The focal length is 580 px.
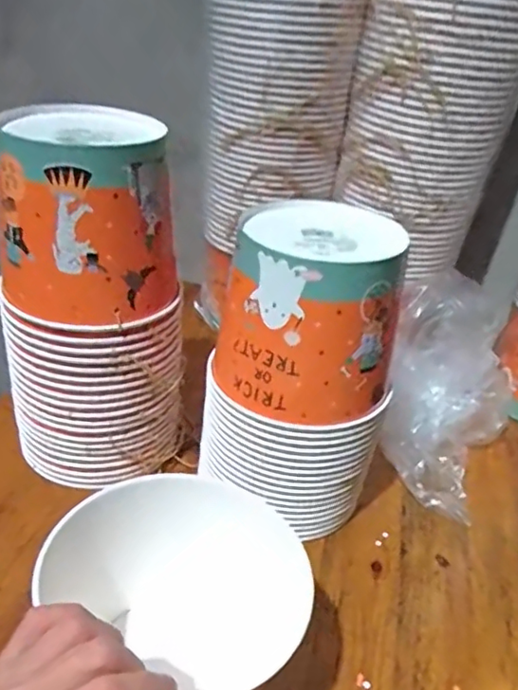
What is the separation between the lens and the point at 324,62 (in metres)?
0.656

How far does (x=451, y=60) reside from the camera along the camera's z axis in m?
0.605

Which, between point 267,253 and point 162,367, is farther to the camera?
point 162,367

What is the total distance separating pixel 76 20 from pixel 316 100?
0.600 meters

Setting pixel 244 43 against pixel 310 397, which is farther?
pixel 244 43

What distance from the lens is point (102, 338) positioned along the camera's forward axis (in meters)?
0.480

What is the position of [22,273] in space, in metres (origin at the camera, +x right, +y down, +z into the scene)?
(-0.187, -0.053, 0.463)

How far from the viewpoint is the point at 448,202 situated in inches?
26.82

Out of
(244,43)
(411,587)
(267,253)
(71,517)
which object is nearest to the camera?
(71,517)

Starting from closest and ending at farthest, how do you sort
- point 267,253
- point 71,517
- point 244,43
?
point 71,517 < point 267,253 < point 244,43

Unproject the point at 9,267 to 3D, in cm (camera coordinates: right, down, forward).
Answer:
(-20.2, -5.9, 47.2)

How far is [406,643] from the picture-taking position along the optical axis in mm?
456

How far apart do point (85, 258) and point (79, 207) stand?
37 millimetres

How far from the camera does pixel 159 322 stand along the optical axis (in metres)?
0.506

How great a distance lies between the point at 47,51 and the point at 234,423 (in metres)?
0.861

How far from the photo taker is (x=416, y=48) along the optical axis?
0.603m

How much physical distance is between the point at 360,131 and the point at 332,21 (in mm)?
105

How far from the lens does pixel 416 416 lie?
63.6 cm

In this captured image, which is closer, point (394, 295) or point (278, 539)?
point (278, 539)

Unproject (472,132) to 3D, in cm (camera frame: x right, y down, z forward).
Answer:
(21.8, -21.2, 64.6)

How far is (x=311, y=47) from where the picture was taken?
0.646m

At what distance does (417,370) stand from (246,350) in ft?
0.947

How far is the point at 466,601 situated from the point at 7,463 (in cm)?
46.2
